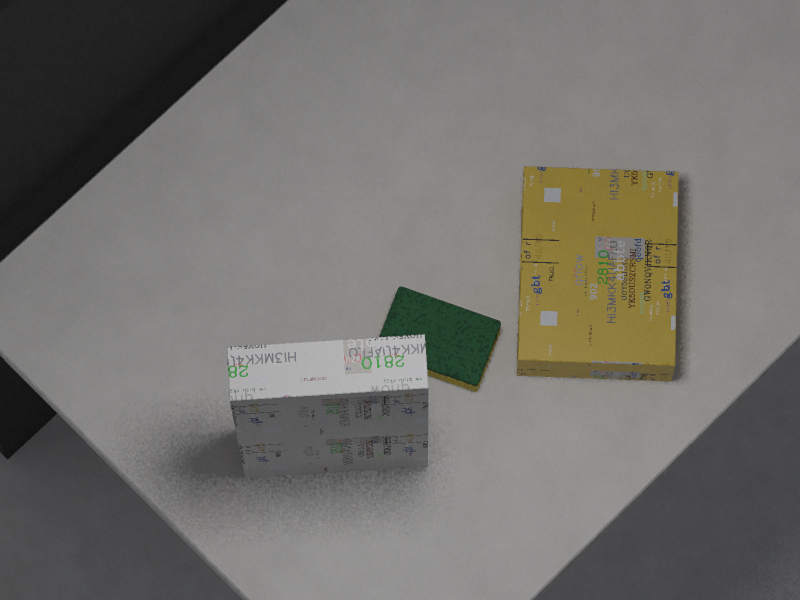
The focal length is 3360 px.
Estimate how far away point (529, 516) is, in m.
3.468
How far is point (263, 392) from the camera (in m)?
3.199
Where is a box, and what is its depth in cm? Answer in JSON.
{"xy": [598, 274], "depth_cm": 348.2}
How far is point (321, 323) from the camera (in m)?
3.531
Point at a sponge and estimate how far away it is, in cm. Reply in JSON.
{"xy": [446, 336], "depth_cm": 349.5}
